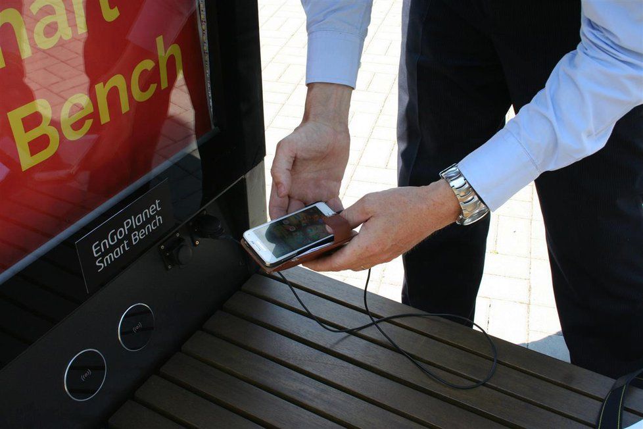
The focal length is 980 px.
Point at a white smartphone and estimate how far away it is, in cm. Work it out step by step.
Pixel: (290, 234)
Edge pixels: (252, 249), (334, 213)
Apparent span = sqrt((334 - 252)**2 + (249 - 213)**2) = 90 px
Physical span ~ 11.1 cm
Depth = focal length * physical span / apparent span = 980 * 11.1 / 90 = 120.9 cm
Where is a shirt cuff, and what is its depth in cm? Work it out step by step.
Pixel: (499, 169)
Edge pixels: (473, 189), (524, 149)
Apparent span = sqrt((524 - 473)**2 + (189 - 149)**2) = 65 px
Physical span ~ 8.0 cm
Depth = focal length * physical span / apparent span = 980 * 8.0 / 65 = 120.6 cm
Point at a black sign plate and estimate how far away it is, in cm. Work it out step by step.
Pixel: (125, 235)
Edge pixels: (83, 275), (170, 195)
Apparent span = sqrt((170 - 83)**2 + (275 - 195)**2) = 118 px
Physical span ~ 13.6 cm
Depth = focal length * physical span / apparent span = 980 * 13.6 / 118 = 112.9 cm
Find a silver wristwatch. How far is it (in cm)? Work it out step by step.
Pixel: (465, 197)
Edge pixels: (449, 167), (477, 220)
Apparent span = sqrt((477 - 449)**2 + (220 - 167)**2) = 60 px
Physical span ~ 7.5 cm
Depth = focal length * physical span / apparent span = 980 * 7.5 / 60 = 122.5 cm
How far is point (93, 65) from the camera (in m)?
1.044
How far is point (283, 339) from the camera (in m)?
1.266
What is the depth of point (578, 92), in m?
1.149
